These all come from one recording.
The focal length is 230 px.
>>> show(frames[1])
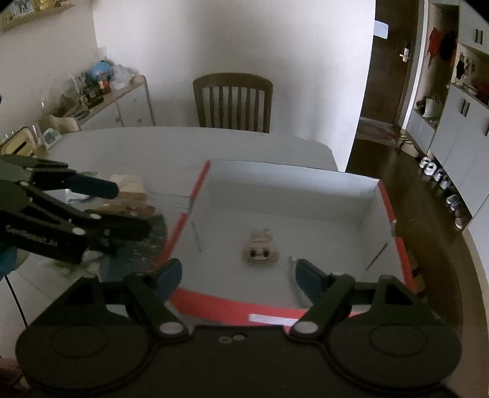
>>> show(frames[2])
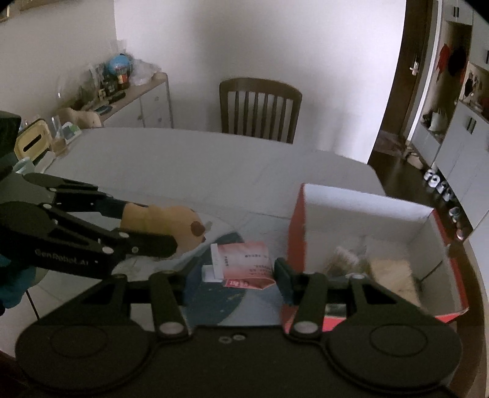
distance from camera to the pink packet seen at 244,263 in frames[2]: 128 mm
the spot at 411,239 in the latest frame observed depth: 364 mm
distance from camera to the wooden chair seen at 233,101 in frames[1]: 1084 mm
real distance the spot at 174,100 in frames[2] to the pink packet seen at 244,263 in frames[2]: 1231 mm
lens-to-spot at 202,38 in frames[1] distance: 873 mm
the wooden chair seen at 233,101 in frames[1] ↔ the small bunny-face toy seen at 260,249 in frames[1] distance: 1007 mm
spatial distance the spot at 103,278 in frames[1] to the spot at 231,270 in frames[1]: 207 mm
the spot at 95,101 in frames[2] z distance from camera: 762 mm
